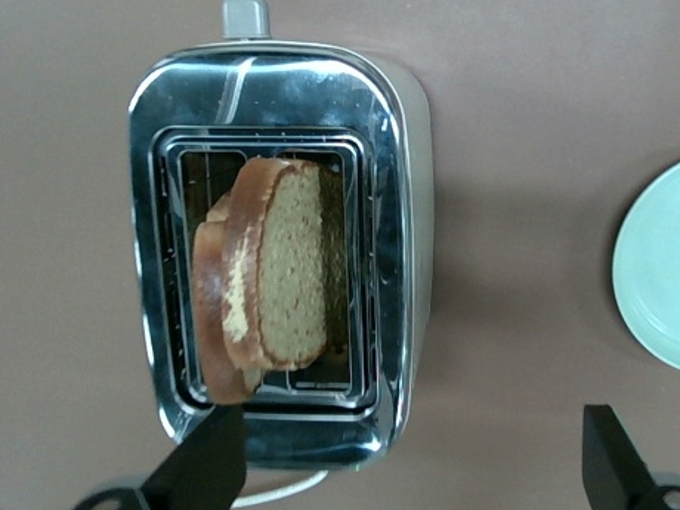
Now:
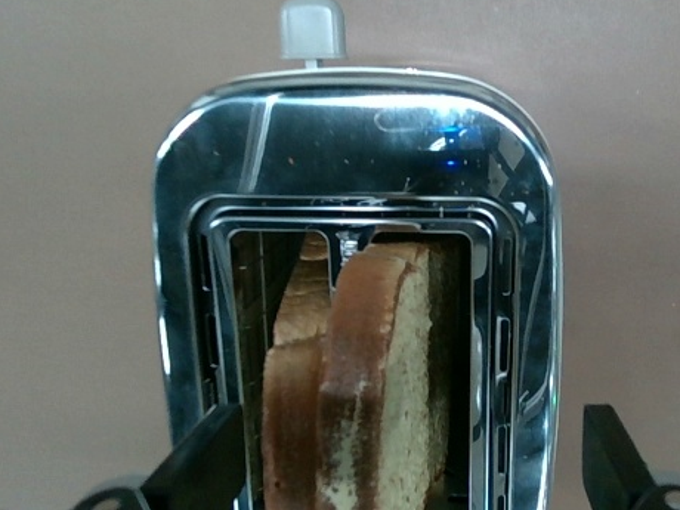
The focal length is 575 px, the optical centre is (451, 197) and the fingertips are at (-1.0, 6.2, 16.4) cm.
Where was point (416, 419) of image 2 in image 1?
[306, 282]
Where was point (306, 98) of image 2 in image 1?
[229, 60]
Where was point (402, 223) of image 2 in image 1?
[298, 146]
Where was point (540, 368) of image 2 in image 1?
[392, 249]
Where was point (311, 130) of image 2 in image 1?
[232, 81]
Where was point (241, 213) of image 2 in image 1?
[188, 140]
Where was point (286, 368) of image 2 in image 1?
[209, 232]
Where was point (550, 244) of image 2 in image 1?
[395, 159]
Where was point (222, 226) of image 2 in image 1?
[175, 148]
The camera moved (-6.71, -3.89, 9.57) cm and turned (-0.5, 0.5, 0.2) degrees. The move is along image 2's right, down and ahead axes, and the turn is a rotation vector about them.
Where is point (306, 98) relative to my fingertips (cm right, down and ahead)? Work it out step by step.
Match in image 1: (229, 60)
Lens distortion: small
With the camera's turn undone = (229, 60) rotated by (0.5, -0.5, -0.2) degrees = (222, 55)
Parallax in x = 222 - 306 = -84 px
Pixels from centre = 222 - 451 = -229 px
Depth = (focal length * move right - pixels from centre * move ahead) / parallax = (575 * (-6.71) - (-229) * 9.57) / (-84) = (-3858.25 - (-2191.53)) / (-84) = -1666.72 / (-84) = 19.8 cm
Right of the camera = (x - centre x) * depth / focal length = (306 - 451) * 19.8 / 575 = -5.0 cm
Down from the camera = (y - centre y) * depth / focal length = (98 - 197) * 19.8 / 575 = -3.4 cm
From the fingertips = (right, down, depth) - fingertips = (-5.0, -3.4, 19.8) - (-1.0, 6.2, 16.4) = (-4.0, -9.6, 3.4) cm
Between the fingers? no
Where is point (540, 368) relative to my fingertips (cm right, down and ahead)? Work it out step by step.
Match in image 1: (392, 249)
Lens distortion: small
With the camera's turn undone = (392, 249) rotated by (0.5, -0.5, -0.2) degrees = (387, 244)
Parallax in x = 387 - 540 = -153 px
Pixels from centre = 387 - 451 = -64 px
Depth = (focal length * move right - pixels from centre * move ahead) / parallax = (575 * (-6.71) - (-64) * 9.57) / (-153) = (-3858.25 - (-612.48)) / (-153) = -3245.77 / (-153) = 21.2 cm
Right of the camera = (x - centre x) * depth / focal length = (540 - 451) * 21.2 / 575 = 3.3 cm
Down from the camera = (y - centre y) * depth / focal length = (368 - 197) * 21.2 / 575 = 6.3 cm
From the fingertips = (right, down, depth) - fingertips = (3.3, 6.3, 21.2) - (-1.0, 6.2, 16.4) = (4.3, 0.1, 4.8) cm
Between the fingers? no
